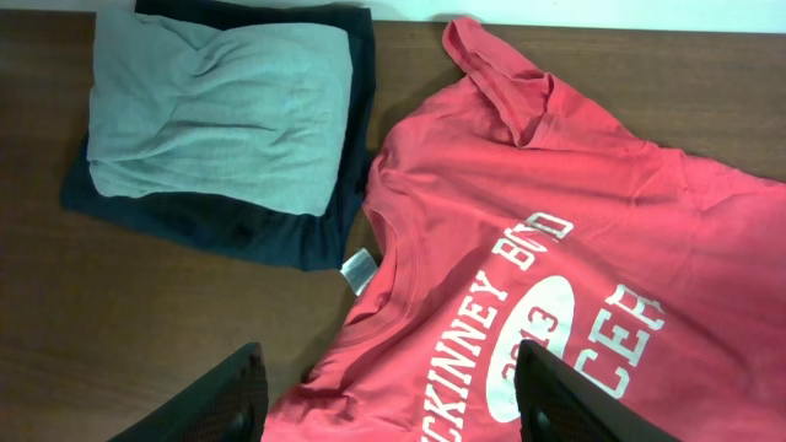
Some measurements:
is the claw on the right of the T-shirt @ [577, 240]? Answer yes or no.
no
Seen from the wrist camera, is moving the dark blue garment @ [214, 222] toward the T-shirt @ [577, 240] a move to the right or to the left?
right
